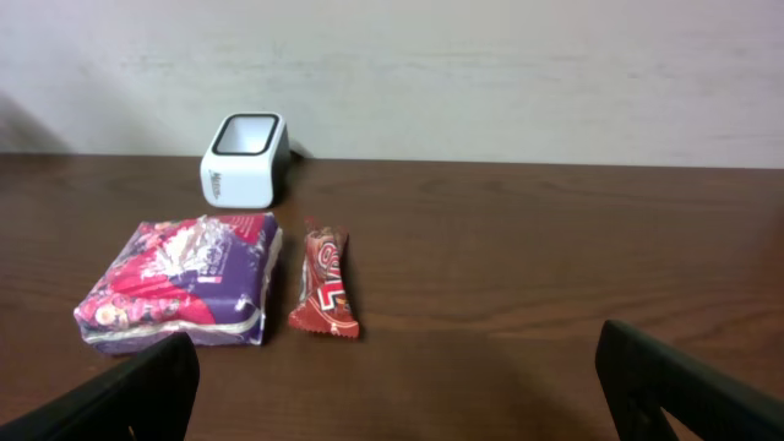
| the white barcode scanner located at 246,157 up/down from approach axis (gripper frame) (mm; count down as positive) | 55 |
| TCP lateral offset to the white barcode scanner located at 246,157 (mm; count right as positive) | -167 |
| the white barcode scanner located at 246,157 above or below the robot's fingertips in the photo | above |
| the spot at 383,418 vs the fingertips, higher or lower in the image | lower |
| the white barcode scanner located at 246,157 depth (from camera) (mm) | 462 |
